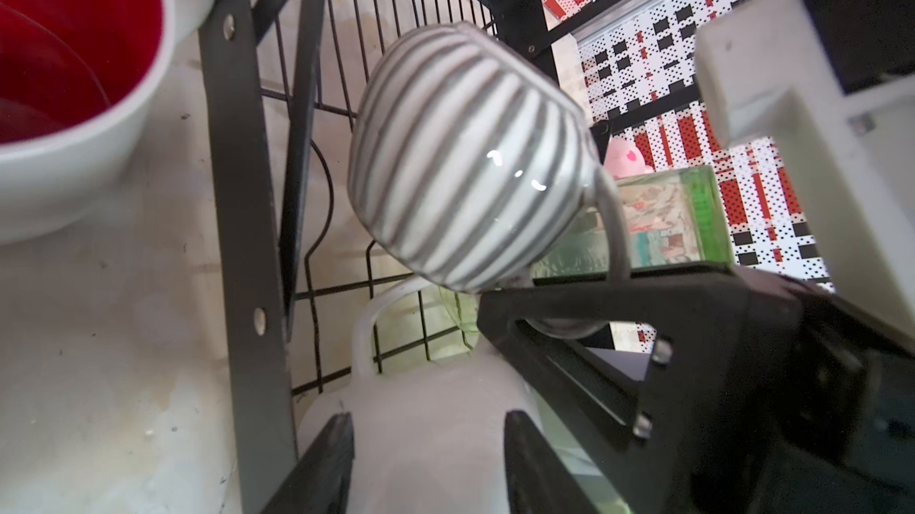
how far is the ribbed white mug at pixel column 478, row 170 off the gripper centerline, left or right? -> 0.016 m to the right
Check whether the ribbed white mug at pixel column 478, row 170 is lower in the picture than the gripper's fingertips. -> no
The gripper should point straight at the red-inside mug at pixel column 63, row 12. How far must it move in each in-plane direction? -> 0.117 m to the left / 0.098 m up
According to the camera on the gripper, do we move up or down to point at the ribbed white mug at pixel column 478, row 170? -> up
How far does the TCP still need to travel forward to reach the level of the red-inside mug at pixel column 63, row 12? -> 0.067 m
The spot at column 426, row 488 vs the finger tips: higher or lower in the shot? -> lower
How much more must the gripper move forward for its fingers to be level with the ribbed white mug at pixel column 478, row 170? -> 0.041 m
